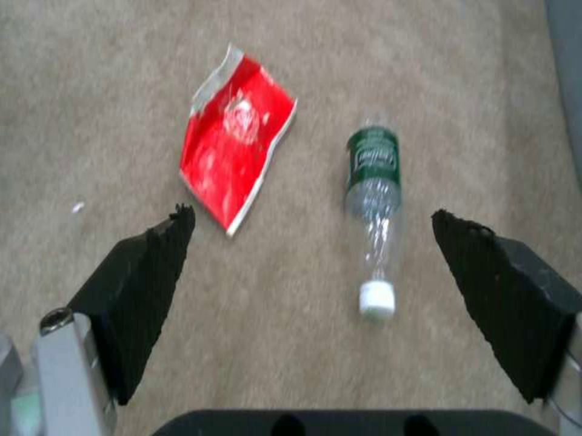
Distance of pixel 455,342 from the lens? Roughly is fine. 304 mm
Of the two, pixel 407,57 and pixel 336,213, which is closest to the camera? pixel 336,213
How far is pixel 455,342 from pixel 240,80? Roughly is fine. 310 mm
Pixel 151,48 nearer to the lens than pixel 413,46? yes
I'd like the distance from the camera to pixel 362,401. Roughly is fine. 260 mm
